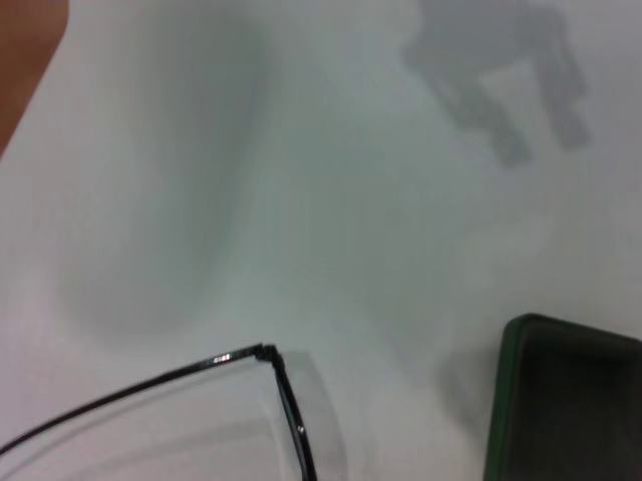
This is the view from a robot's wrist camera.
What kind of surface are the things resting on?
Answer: A plain, pale whitish surface
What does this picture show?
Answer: A slightly blurry view of a pale surface with part of a pair of thin black-framed glasses at the lower left, a dark open container at the lower right, and shadows across the top.
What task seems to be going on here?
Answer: Possibly putting glasses into a dark container
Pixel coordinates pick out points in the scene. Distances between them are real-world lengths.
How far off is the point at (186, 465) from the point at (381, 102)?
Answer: 198 mm
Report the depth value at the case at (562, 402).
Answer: 286 mm
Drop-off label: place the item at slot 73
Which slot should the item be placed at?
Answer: Slot 73
